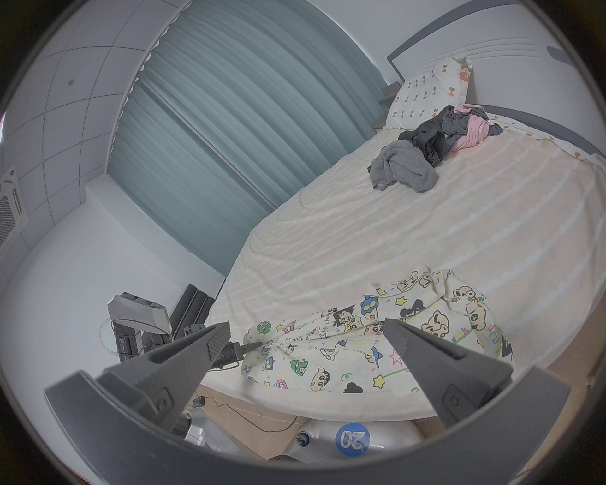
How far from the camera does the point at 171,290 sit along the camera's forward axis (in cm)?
192.1

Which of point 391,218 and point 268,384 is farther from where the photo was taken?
point 391,218

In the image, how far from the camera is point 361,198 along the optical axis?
2.066 feet

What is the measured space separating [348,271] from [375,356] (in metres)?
0.24

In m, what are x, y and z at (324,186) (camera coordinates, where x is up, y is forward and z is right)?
(0.376, 1.046, 0.148)

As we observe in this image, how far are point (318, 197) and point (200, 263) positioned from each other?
7.809 ft

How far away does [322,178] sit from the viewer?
1233 millimetres

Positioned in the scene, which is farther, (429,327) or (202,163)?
(202,163)

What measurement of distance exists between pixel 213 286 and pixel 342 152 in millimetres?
2623

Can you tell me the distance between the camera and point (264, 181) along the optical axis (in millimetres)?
1678

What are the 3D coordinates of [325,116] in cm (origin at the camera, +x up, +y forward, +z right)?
(114.9, 125.8, 20.6)

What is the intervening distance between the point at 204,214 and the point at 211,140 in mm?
929

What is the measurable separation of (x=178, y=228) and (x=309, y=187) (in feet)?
6.85

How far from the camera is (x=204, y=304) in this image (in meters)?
2.13

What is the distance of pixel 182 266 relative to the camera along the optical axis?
85.60 inches

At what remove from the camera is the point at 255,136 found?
55.13 inches

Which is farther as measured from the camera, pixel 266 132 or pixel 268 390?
pixel 266 132

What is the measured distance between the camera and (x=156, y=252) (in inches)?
76.13

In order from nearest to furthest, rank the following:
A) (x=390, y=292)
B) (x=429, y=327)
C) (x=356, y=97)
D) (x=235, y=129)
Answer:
1. (x=429, y=327)
2. (x=390, y=292)
3. (x=356, y=97)
4. (x=235, y=129)

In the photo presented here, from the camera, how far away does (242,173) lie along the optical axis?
5.303 feet

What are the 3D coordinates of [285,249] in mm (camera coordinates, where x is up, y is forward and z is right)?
(-34, 824, -89)

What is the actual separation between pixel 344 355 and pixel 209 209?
2152 millimetres

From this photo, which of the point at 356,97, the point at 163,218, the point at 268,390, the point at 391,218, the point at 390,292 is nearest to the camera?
the point at 390,292
